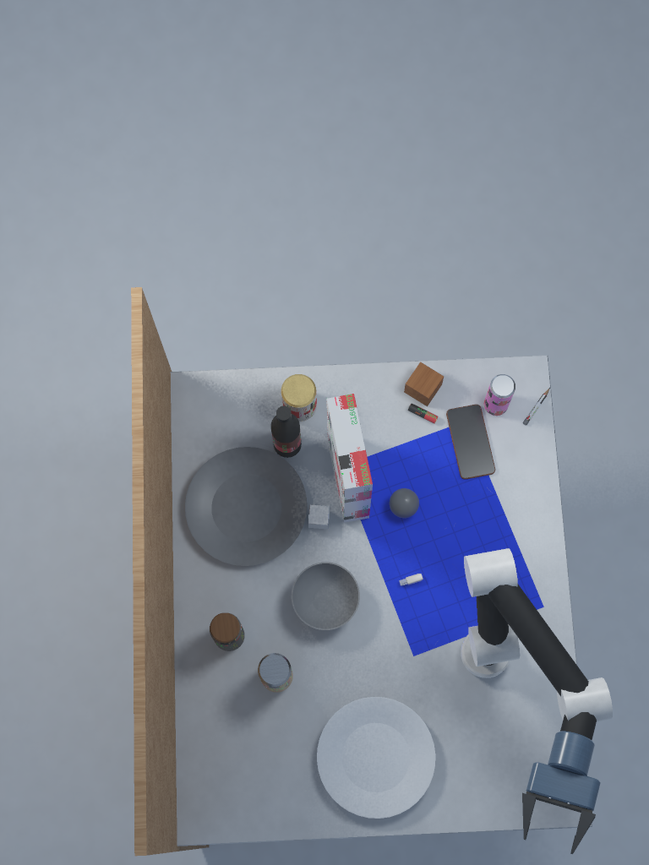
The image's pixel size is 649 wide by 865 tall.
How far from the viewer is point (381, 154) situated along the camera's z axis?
3960 mm

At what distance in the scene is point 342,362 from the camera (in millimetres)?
3786

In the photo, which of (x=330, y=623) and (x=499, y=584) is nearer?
(x=499, y=584)

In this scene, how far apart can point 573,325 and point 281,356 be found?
0.807 metres

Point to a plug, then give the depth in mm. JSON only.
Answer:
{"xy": [411, 579], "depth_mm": 2876}

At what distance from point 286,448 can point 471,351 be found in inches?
41.41

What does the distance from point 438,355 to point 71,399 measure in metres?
1.008

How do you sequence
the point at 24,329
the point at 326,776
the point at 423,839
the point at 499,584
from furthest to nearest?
the point at 24,329 → the point at 423,839 → the point at 326,776 → the point at 499,584

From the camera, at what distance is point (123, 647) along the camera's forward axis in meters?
3.576

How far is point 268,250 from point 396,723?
1.570 metres

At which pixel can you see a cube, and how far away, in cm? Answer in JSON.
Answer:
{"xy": [319, 516], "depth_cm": 288.8}

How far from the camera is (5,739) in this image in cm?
351.3

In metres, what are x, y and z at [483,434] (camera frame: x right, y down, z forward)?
(0.342, 0.005, 2.968)

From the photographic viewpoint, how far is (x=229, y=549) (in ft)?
9.516

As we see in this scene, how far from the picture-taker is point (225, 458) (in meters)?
2.949

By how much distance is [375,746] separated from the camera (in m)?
2.794

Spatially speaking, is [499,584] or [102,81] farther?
[102,81]

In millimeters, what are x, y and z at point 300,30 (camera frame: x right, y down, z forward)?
(-71, -1183, 4073)

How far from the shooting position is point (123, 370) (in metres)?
3.785
